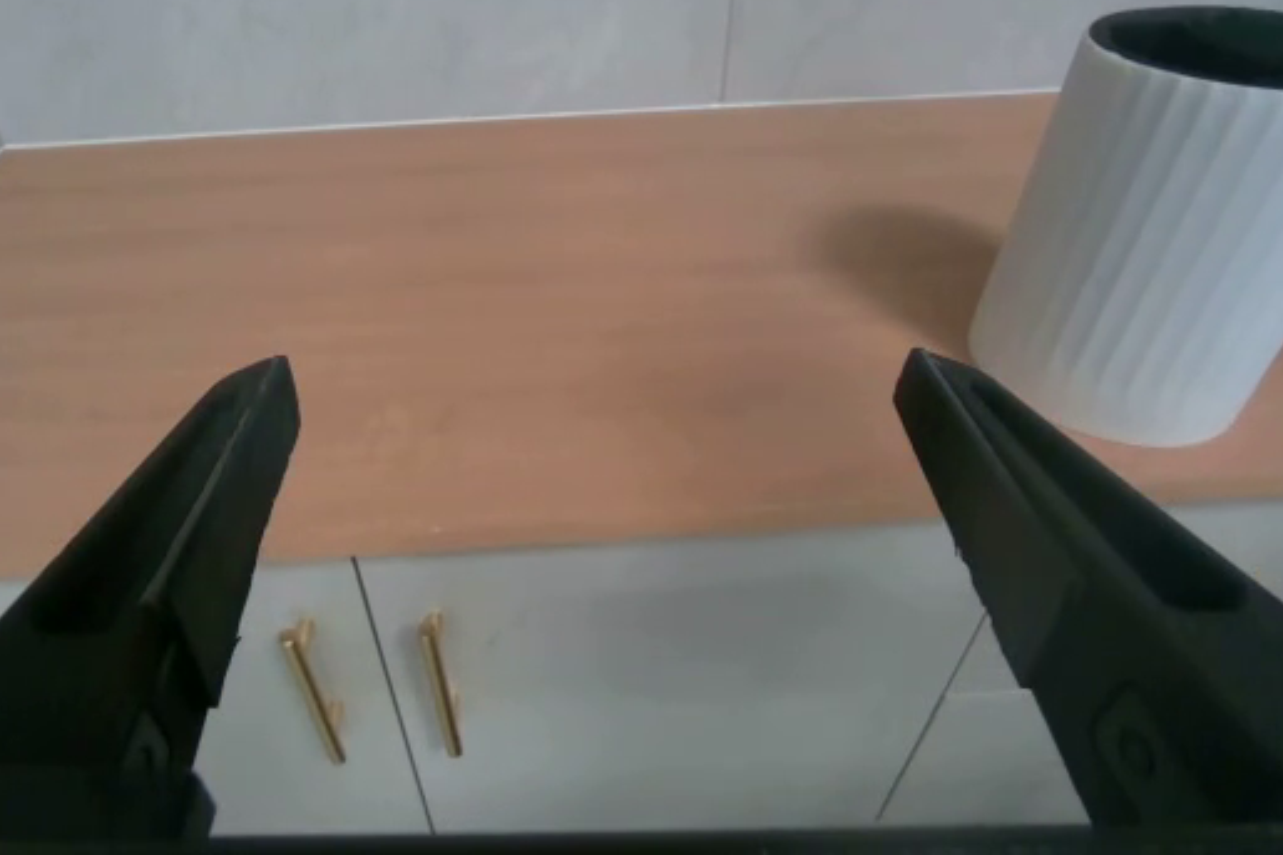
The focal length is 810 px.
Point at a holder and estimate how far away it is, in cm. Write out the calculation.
Pixel: (1154, 222)
Edges: (1100, 435), (1263, 11)
Span in the image = √((1263 - 1100)² + (435 - 11)²) = 454 px
Actual span ≈ 24.0 cm
Depth = focal length · actual span / span in the image = 810 · 24.0 / 454 = 42.8 cm
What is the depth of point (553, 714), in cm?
57.2
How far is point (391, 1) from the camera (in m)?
0.81
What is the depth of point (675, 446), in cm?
46.3
